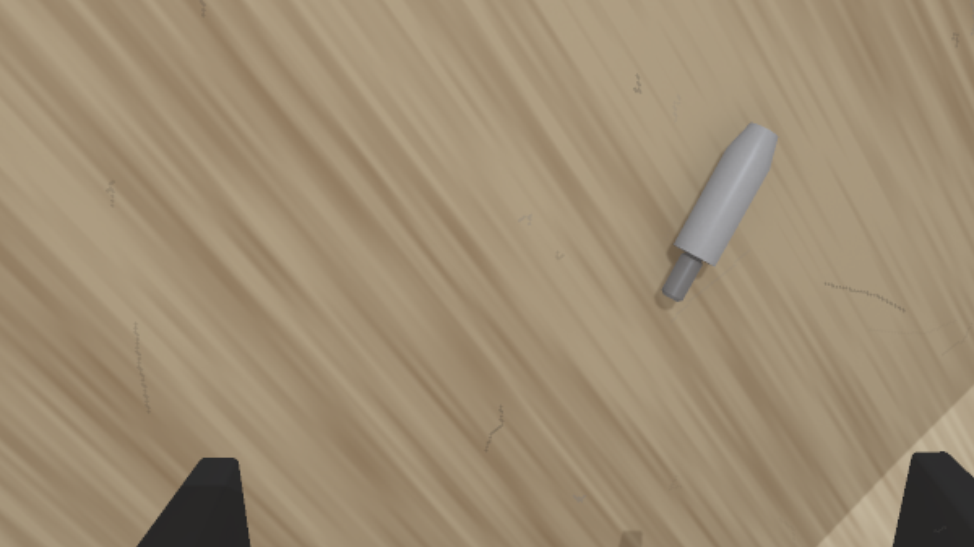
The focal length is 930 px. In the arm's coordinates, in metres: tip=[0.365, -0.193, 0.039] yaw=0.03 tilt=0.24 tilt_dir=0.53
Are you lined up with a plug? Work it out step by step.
Plug: pixel (721, 206)
Where the gripper would land: (449, 323)
Error right in the image ≈ 0.060 m
Error up in the image ≈ 0.026 m
Image right, in the arm's axes = (cos(yaw), sin(yaw)) = (cos(0.03), sin(0.03)) = (1.000, 0.030)
Image up, in the arm's axes = (-sin(yaw), cos(yaw)) = (-0.030, 1.000)
Move = error right × image right + error up × image up = 0.060 × (1.000, 0.030) + 0.026 × (-0.030, 1.000) = (0.059, 0.028) m
New position = tip + move = (0.365, -0.193) + (0.059, 0.028) = (0.424, -0.165) m
Length of the move = √(0.059² + 0.028²) = 0.065 m
Lined up (within 0.02 m)? 0.065 ≥ 0.02, so no
